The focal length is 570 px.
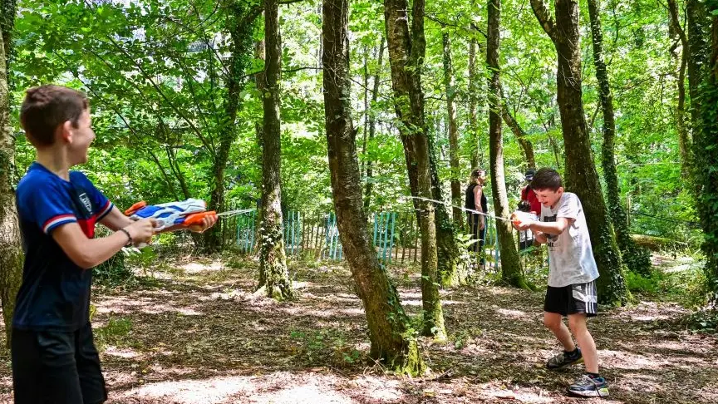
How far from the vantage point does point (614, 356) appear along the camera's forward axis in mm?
5771

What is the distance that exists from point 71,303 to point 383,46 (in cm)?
1885

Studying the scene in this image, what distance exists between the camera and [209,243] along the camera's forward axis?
43.3ft

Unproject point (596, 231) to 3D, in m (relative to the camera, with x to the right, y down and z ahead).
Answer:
(3.34, 0.42, 8.36)

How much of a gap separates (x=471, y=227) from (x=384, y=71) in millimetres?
5209

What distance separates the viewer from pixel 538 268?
11527 mm

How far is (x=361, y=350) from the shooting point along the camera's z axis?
5209 millimetres

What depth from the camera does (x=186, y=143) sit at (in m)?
11.2

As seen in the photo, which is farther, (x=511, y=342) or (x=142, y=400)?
(x=511, y=342)

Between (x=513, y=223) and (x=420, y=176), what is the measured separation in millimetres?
1934

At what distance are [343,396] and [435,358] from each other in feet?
4.31

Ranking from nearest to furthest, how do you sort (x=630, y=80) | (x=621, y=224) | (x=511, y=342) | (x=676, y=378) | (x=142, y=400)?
1. (x=142, y=400)
2. (x=676, y=378)
3. (x=511, y=342)
4. (x=621, y=224)
5. (x=630, y=80)

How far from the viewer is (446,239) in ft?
32.0

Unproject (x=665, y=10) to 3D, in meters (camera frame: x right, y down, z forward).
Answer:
(8.96, -5.62, 17.73)

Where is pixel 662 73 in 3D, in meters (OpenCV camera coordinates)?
(7.75, -3.28, 15.40)

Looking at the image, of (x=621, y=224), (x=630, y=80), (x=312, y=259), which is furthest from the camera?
(x=630, y=80)

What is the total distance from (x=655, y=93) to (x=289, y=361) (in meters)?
13.7

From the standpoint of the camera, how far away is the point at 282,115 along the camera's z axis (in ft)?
38.5

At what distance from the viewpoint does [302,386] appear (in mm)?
4402

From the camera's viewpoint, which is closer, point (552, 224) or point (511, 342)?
point (552, 224)

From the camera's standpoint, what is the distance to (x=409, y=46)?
6.53 meters

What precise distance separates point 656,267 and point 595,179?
4.16 m

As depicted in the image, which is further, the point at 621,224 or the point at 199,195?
the point at 199,195
